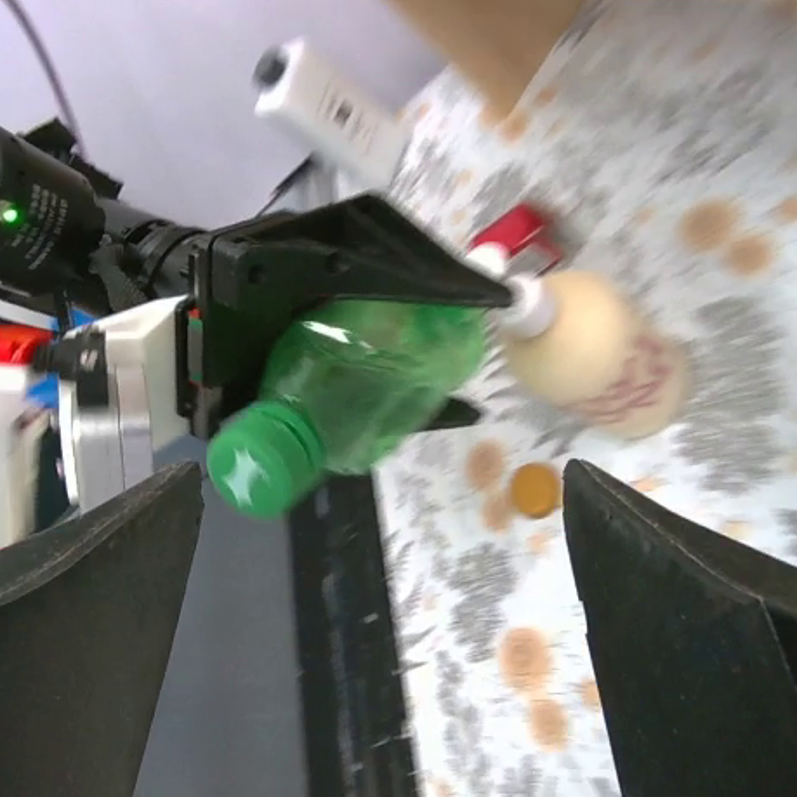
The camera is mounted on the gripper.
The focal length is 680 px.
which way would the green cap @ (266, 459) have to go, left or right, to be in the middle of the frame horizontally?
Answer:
Right
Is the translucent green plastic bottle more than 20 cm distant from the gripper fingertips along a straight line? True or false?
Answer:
False
